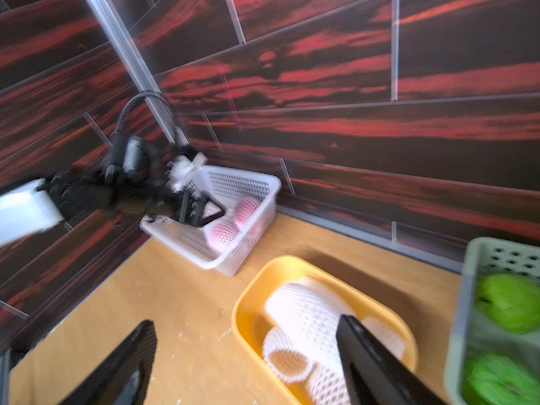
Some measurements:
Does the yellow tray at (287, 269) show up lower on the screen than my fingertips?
no
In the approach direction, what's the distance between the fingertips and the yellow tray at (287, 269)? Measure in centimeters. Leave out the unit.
27.6
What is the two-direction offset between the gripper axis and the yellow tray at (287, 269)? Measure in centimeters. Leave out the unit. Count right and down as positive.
(8.3, 21.9)
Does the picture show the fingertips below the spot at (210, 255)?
yes
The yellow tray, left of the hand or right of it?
right
